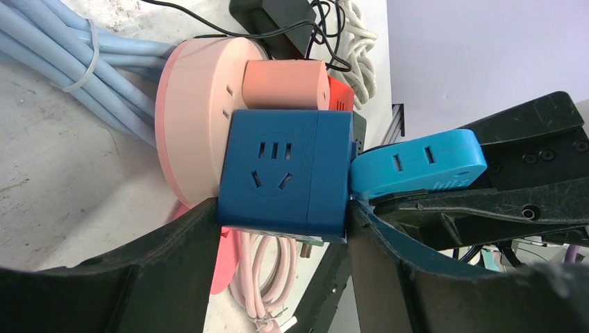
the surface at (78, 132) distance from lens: 14cm
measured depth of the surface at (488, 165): 18cm
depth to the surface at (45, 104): 13cm
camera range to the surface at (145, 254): 8cm
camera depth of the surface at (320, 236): 13cm
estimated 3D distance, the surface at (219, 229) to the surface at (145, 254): 6cm
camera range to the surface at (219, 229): 14cm
